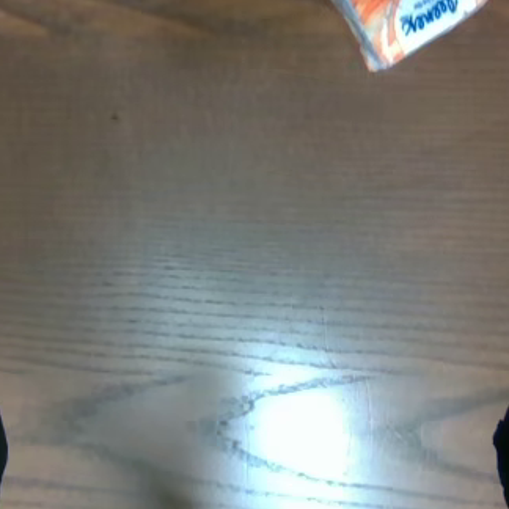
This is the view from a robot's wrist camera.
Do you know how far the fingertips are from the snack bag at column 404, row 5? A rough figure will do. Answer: 19 centimeters.
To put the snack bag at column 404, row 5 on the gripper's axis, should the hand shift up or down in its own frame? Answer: Up.
